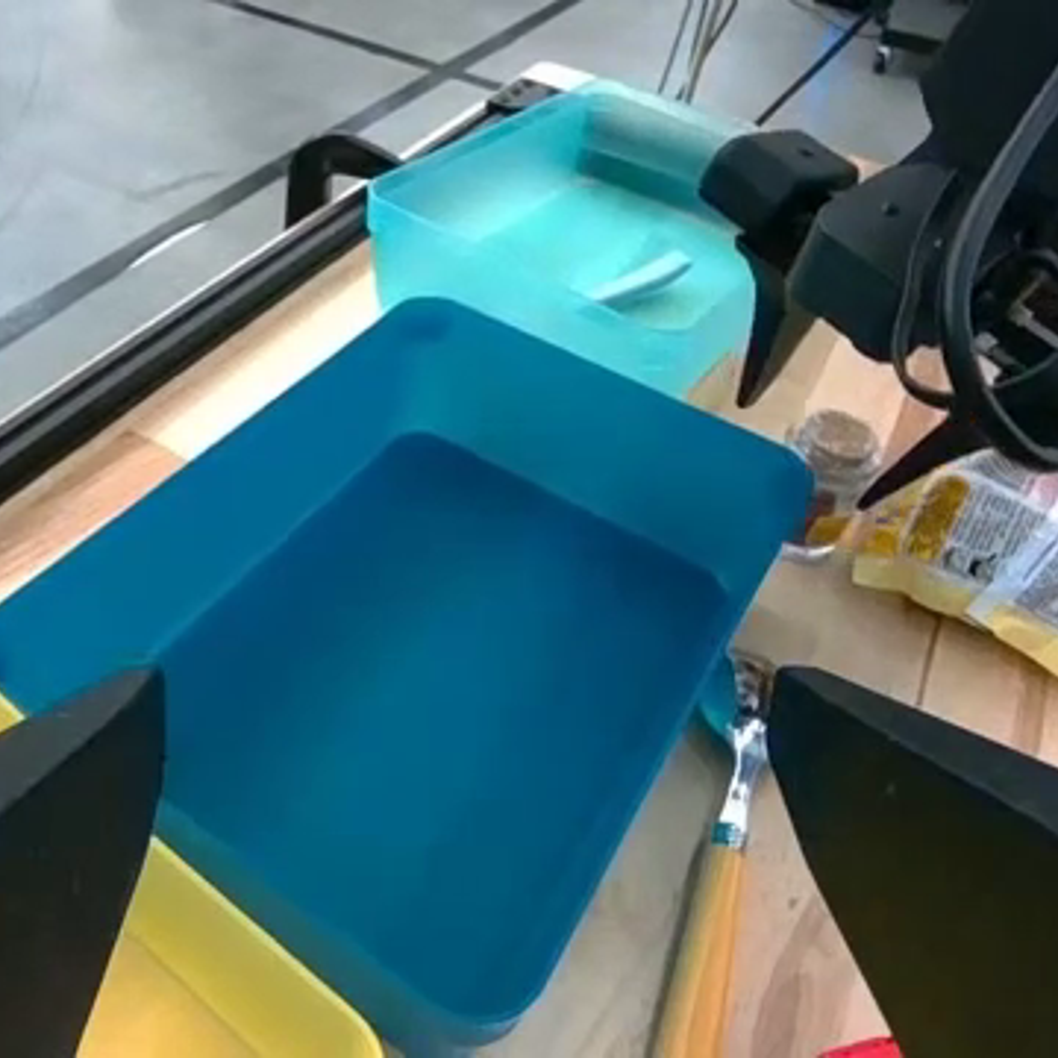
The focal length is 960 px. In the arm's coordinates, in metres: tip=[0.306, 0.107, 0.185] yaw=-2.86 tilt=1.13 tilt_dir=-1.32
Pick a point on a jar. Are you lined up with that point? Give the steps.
Jar: at (836, 454)
Where the gripper would land if lowered vertically: below the picture
Gap right in the picture ~ 0.184 m
Gap up in the picture ~ 0.236 m
Picture right, in the arm's axes = (cos(yaw), sin(yaw)) = (cos(-2.86), sin(-2.86)) = (-0.961, -0.278)
Picture up, in the arm's axes = (-sin(yaw), cos(yaw)) = (0.278, -0.961)
Move = gap right * picture right + gap up * picture up = 0.184 * (-0.961, -0.278) + 0.236 * (0.278, -0.961) = (-0.111, -0.278) m
Goal = tip + move = (0.306, 0.107) + (-0.111, -0.278) = (0.195, -0.171) m
Distance to move = sqrt((-0.111)**2 + (-0.278)**2) = 0.299 m
Lined up (within 0.02 m)? 0.299 >= 0.02, so no
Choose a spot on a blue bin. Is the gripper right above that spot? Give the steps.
Blue bin: at (412, 650)
Where the gripper would land if lowered vertically: below the picture
Gap right in the picture ~ 0.013 m
Gap up in the picture ~ 0.165 m
Picture right, in the arm's axes = (cos(yaw), sin(yaw)) = (cos(-2.86), sin(-2.86)) = (-0.961, -0.278)
Picture up, in the arm's axes = (-sin(yaw), cos(yaw)) = (0.278, -0.961)
Move = gap right * picture right + gap up * picture up = 0.013 * (-0.961, -0.278) + 0.165 * (0.278, -0.961) = (0.033, -0.162) m
Goal = tip + move = (0.306, 0.107) + (0.033, -0.162) = (0.339, -0.055) m
Distance to move = sqrt(0.033**2 + (-0.162)**2) = 0.165 m
Lined up (within 0.02 m)? 0.165 >= 0.02, so no
